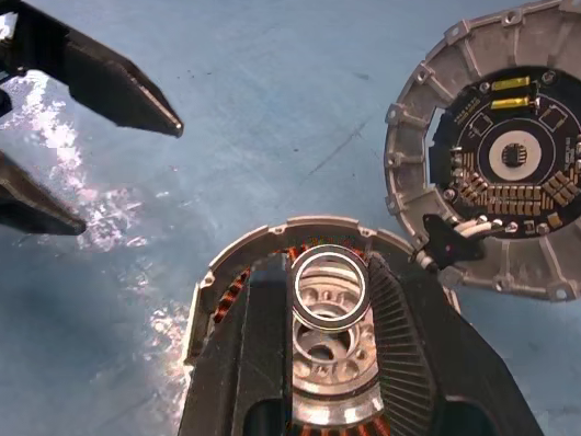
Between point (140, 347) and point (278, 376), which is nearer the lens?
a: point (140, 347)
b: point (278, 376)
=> b: point (278, 376)
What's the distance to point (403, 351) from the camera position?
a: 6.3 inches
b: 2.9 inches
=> b: 2.9 inches
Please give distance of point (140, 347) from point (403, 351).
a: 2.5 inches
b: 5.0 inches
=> b: 5.0 inches
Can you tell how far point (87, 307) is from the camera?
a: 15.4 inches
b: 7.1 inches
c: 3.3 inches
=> b: 7.1 inches
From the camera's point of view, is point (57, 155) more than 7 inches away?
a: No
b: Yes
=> b: Yes
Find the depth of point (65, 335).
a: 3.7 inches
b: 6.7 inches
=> b: 6.7 inches
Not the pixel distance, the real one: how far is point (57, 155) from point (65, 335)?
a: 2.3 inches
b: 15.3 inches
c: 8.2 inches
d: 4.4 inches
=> d: 4.4 inches
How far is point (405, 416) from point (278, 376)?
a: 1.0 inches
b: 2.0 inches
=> a: 1.0 inches
